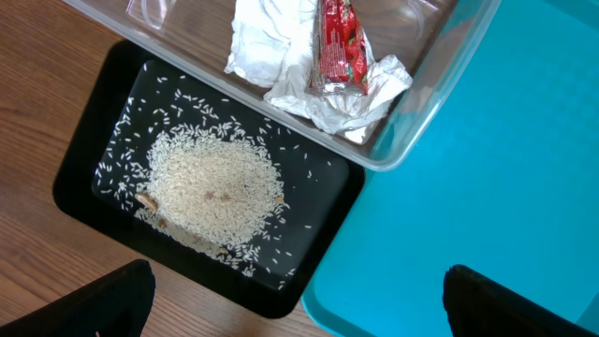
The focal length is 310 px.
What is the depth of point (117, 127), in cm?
32.6
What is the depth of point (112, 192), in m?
0.336
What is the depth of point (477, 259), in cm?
32.6
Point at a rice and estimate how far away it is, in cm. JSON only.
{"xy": [211, 187], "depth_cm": 32.7}
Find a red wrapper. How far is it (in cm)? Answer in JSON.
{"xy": [339, 47], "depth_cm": 26.5}
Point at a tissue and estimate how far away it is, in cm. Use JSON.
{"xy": [280, 56], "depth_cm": 30.2}
